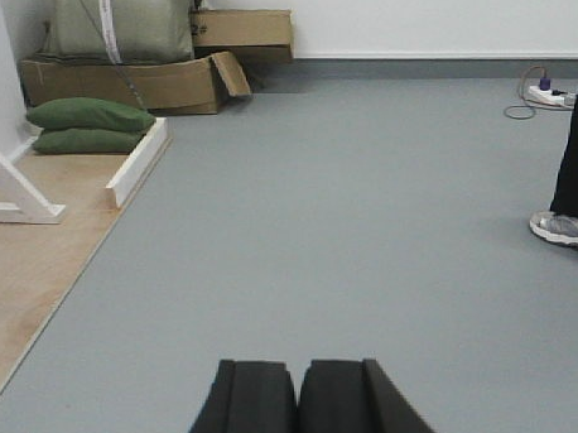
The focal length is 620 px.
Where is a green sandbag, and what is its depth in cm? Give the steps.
Location: (63, 114)
Edges: (28, 112), (153, 116)
Size in pixels = √((153 − 28)² + (116 − 112)²) = 125 px
Real size ≈ 47.7 cm
Depth = focal length × real size ÷ size in pixels = 620 × 47.7 ÷ 125 = 236.6 cm
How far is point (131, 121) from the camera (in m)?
2.417
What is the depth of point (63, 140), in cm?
246.3
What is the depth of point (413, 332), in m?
1.534
